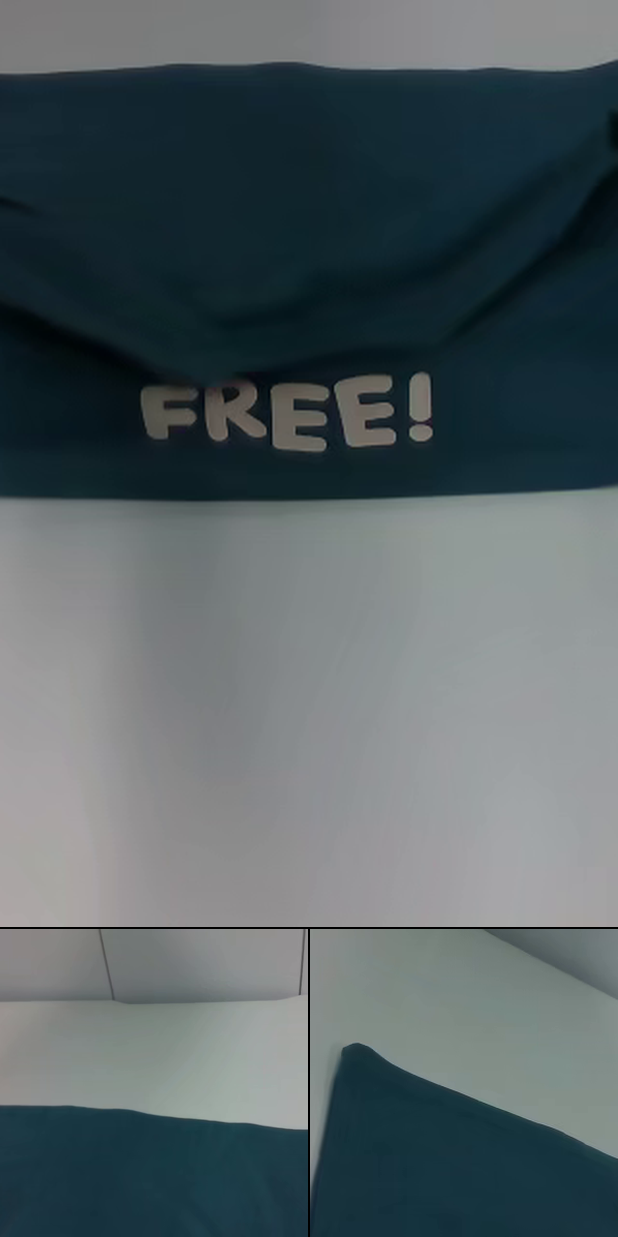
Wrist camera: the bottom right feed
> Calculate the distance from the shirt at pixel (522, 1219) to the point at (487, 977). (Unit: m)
0.332 m
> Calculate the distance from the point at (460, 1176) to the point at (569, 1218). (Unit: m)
0.083 m
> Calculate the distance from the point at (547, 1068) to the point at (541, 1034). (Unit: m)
0.060 m
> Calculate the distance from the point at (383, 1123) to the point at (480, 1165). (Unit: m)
0.072 m
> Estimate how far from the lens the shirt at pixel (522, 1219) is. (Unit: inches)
15.9 in
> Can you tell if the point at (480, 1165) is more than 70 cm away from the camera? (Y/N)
N
